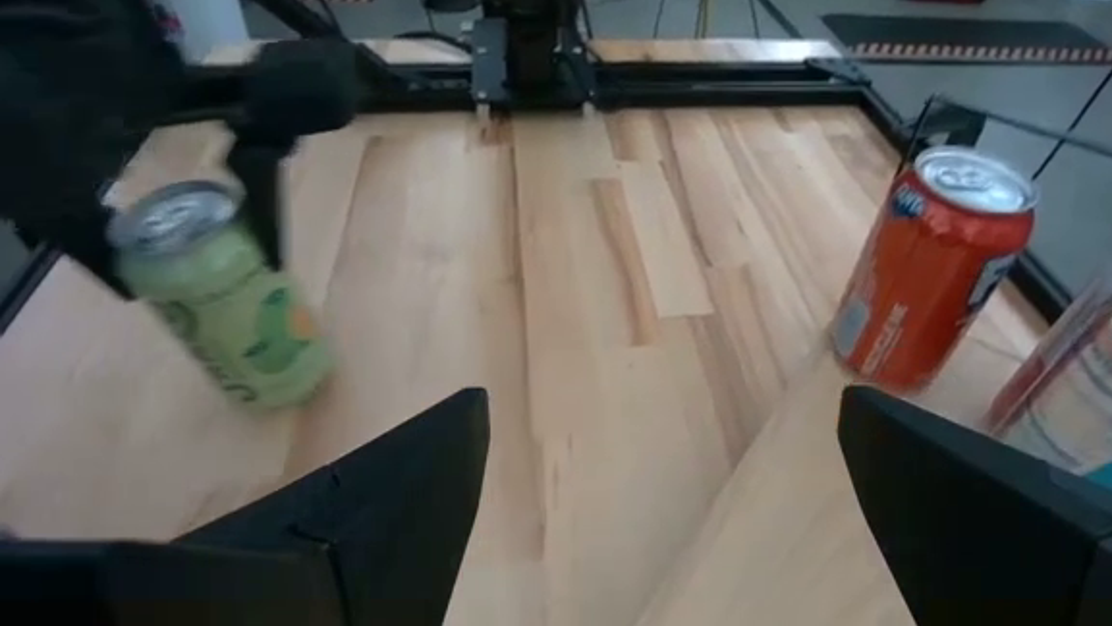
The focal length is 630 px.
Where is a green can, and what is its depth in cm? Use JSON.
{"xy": [190, 265], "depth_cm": 28.2}
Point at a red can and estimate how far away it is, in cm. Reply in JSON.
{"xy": [954, 223], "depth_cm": 27.9}
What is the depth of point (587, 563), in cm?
31.8
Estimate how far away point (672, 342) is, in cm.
43.3
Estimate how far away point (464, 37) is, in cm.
74.8
